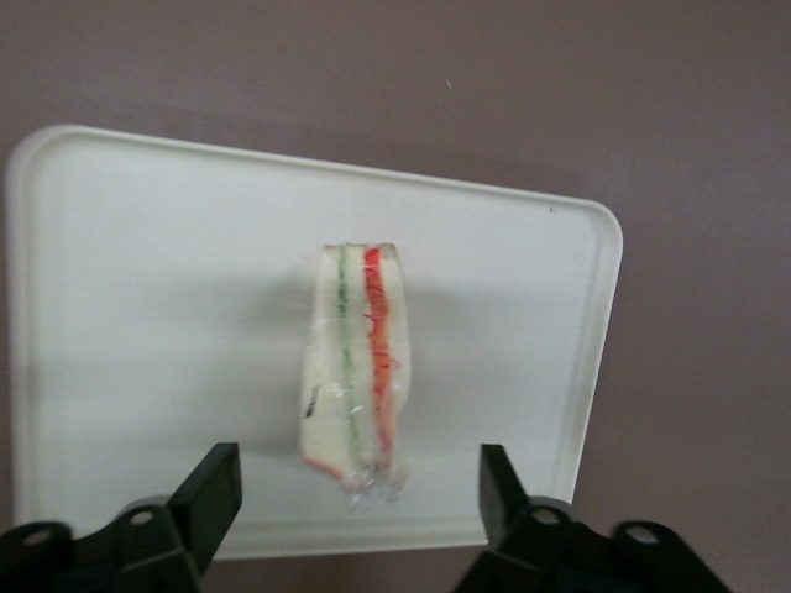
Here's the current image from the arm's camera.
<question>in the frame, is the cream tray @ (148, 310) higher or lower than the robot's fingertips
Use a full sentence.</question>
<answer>The cream tray @ (148, 310) is higher in the frame.</answer>
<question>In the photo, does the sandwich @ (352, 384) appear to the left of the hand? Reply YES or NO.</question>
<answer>YES.</answer>
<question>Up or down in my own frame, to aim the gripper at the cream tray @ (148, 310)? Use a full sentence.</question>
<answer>In the gripper's frame, the vertical direction toward the cream tray @ (148, 310) is up.</answer>
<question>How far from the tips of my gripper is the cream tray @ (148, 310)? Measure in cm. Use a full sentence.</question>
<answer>The distance from the fingertips to the cream tray @ (148, 310) is 18.6 cm.</answer>
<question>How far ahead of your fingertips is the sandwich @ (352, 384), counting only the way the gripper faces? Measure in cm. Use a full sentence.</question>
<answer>Moving straight along its axis, the tool tip reaches the level of the sandwich @ (352, 384) after 9.0 cm.</answer>
